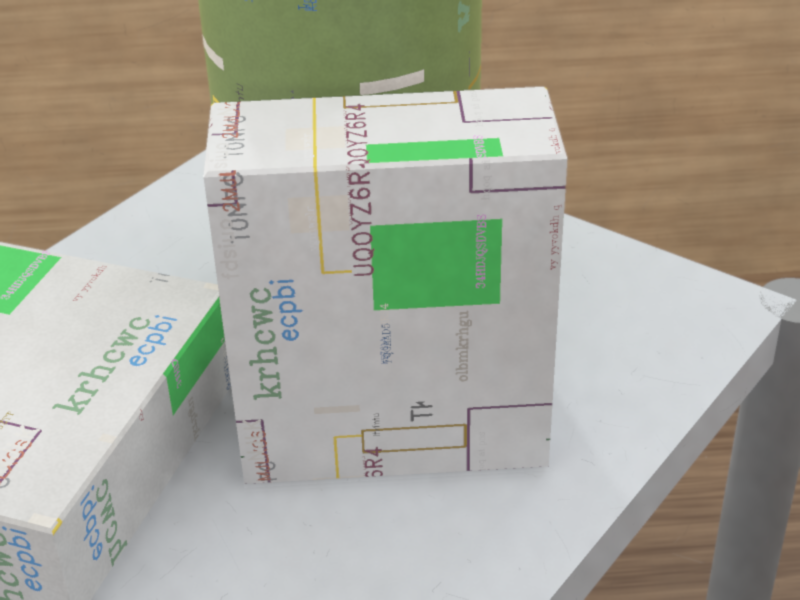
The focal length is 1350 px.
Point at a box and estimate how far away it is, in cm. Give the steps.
Position in the image: (388, 280)
Edges: (219, 293), (559, 277)
Size in the image = √((559 − 219)² + (293 − 277)²) = 340 px
Physical size ≈ 7.0 cm
Depth = focal length × physical size / size in the image = 1350 × 7.0 / 340 = 27.8 cm
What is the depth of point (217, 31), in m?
0.30
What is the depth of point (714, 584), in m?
0.42
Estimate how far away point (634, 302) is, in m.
0.36
